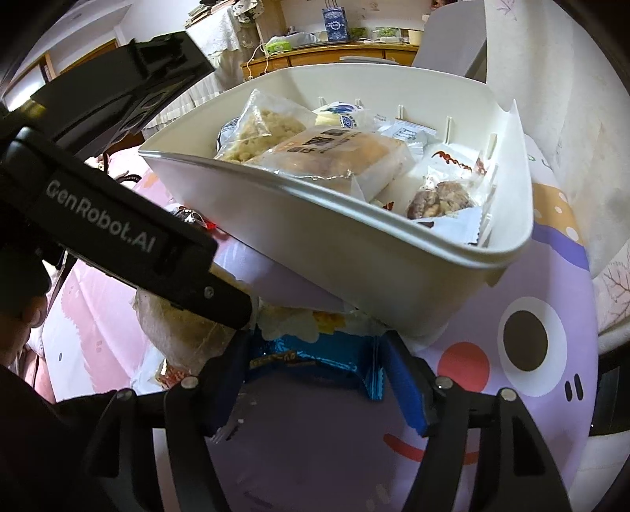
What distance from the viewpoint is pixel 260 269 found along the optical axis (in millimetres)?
168

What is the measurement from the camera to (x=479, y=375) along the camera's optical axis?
10.1 cm

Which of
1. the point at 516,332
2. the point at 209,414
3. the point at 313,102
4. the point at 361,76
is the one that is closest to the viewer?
the point at 209,414

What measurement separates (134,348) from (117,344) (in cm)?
2.8

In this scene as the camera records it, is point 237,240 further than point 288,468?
Yes

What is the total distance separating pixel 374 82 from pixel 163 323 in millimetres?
314

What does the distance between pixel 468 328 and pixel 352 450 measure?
9.3 cm

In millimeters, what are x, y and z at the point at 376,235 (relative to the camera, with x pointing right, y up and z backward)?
(16, 10, -64)

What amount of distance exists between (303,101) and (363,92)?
10.4 cm

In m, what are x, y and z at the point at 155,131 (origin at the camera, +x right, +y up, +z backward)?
(-1.507, 1.313, -1.606)

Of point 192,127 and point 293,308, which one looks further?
point 192,127

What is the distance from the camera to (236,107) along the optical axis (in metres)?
0.251

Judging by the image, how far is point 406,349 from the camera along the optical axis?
9.6 centimetres

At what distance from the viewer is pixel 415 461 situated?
8.5 centimetres

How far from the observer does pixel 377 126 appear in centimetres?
22.3

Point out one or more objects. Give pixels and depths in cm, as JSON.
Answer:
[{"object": "blue pack", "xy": [310, 350], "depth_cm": 10.6}, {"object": "white bin", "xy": [354, 244], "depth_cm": 7.6}]

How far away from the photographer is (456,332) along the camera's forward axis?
11.8 cm

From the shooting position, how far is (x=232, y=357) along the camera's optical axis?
0.292ft
